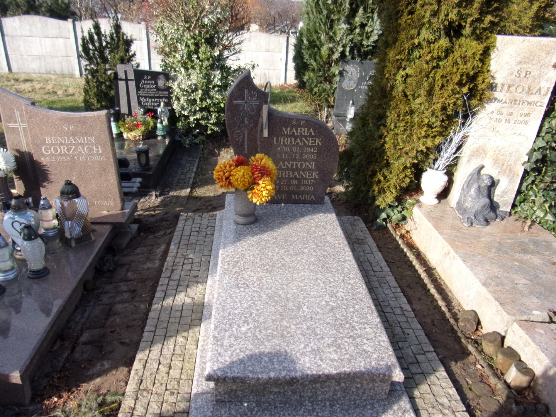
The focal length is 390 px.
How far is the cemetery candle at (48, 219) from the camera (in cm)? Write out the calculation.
Endpoints: (44, 196), (49, 237)
Real span ≈ 26.6 cm
Span in the image = √((49 - 44)² + (237 - 196)²) = 41 px
Distance = focal length · real span / span in the image = 390 · 26.6 / 41 = 253.0 cm
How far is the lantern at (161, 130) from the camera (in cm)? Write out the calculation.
Endpoints: (158, 118), (163, 139)
Real span ≈ 24.8 cm
Span in the image = √((163 - 158)² + (139 - 118)²) = 22 px
Distance = focal length · real span / span in the image = 390 · 24.8 / 22 = 439.6 cm
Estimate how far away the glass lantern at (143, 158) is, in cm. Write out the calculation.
Endpoints: (142, 144), (142, 170)
Real span ≈ 24.5 cm
Span in the image = 170 - 144 = 26 px
Distance = focal length · real span / span in the image = 390 · 24.5 / 26 = 367.5 cm
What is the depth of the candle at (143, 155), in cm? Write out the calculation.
Endpoints: (142, 143), (143, 170)
Real span ≈ 24.7 cm
Span in the image = √((143 - 142)² + (170 - 143)²) = 27 px
Distance = focal length · real span / span in the image = 390 · 24.7 / 27 = 356.8 cm
